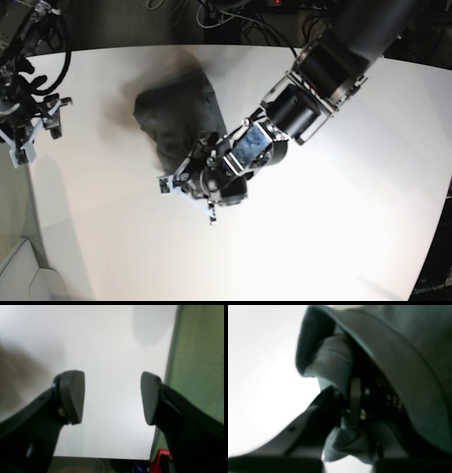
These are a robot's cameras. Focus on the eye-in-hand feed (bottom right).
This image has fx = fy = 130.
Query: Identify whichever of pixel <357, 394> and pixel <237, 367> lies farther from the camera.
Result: Pixel <237, 367>
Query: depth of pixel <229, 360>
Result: 20.7 centimeters
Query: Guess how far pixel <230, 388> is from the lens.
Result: 22.8 centimeters
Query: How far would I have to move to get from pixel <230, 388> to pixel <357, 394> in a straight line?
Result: 24.2 centimeters
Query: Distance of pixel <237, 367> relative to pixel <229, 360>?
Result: 1.7 centimeters
